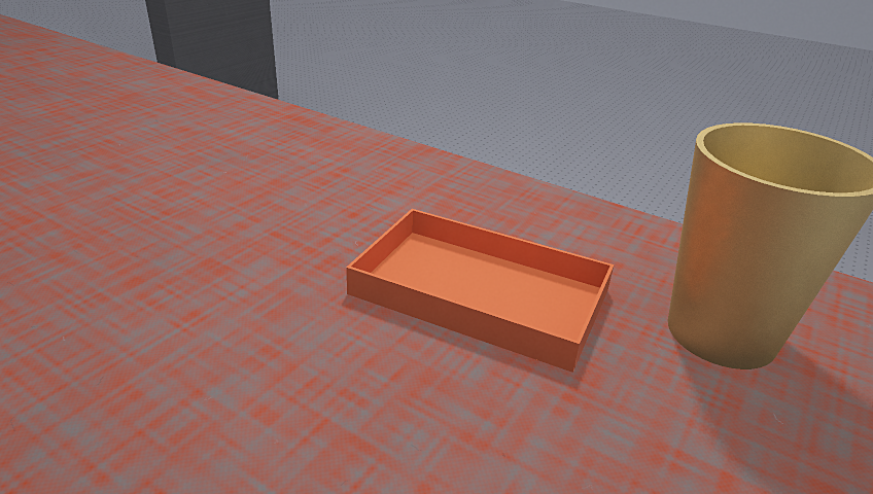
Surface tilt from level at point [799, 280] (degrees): 83
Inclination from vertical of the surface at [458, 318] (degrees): 0
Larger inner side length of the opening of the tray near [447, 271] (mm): 120
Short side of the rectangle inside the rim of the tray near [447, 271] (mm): 69
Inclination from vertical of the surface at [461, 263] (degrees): 90
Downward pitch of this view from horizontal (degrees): 32
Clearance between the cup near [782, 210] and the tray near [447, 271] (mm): 32
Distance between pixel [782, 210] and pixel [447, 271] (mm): 170
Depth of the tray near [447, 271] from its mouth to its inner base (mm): 16
